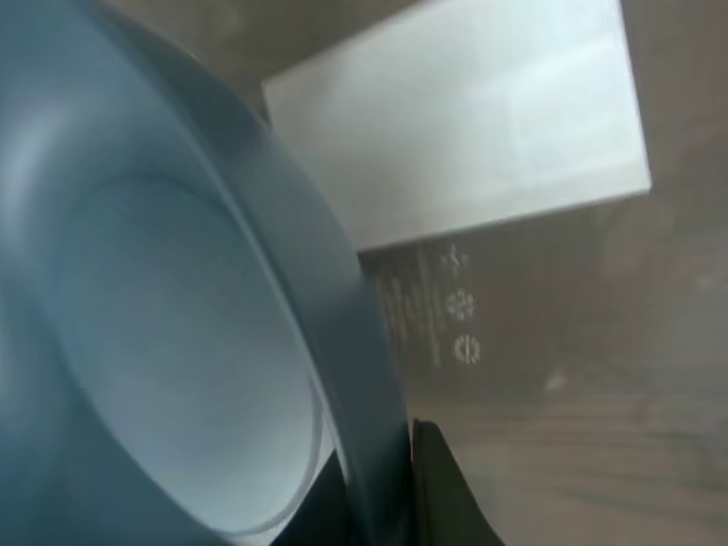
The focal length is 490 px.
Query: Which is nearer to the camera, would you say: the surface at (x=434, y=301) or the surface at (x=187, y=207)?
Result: surface at (x=187, y=207)
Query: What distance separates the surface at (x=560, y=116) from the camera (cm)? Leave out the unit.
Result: 13.8
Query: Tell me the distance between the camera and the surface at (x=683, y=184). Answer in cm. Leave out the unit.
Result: 12.5
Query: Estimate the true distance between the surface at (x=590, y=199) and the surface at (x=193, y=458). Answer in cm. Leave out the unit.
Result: 13.9
